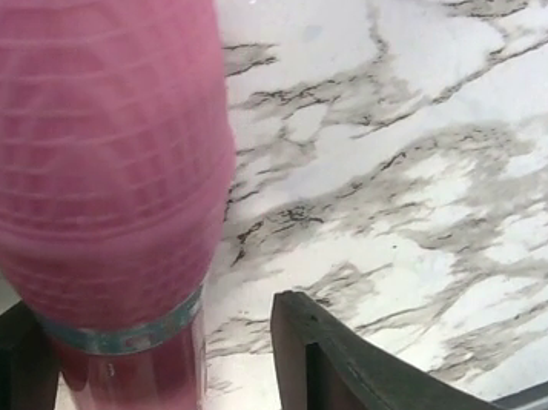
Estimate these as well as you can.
how far the pink microphone from gripper fingers
Answer in a sentence.
The pink microphone is 3.5 inches away.

